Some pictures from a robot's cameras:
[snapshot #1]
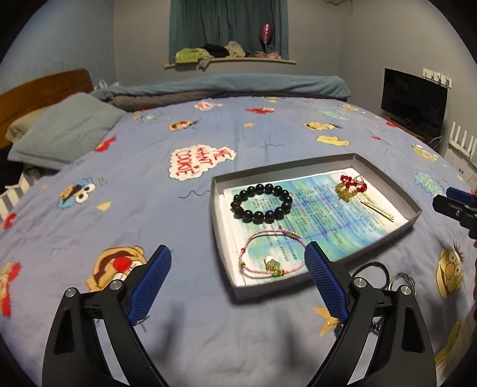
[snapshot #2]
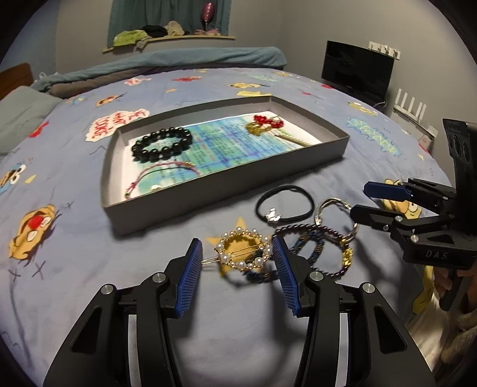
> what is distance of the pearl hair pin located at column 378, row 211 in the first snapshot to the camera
I'd estimate 23.4 cm.
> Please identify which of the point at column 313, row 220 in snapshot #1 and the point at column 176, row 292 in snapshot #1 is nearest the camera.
The point at column 176, row 292 in snapshot #1 is closer.
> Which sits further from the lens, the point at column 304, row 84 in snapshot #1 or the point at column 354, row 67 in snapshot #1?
The point at column 354, row 67 in snapshot #1 is the more distant one.
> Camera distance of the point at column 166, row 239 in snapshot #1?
23.0 cm or so.
